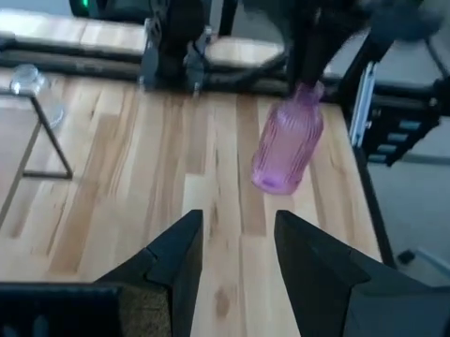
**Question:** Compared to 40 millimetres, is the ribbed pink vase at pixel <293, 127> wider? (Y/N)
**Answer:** Y

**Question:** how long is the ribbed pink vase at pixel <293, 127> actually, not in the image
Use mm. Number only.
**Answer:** 132

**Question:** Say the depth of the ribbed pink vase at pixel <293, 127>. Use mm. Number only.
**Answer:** 316

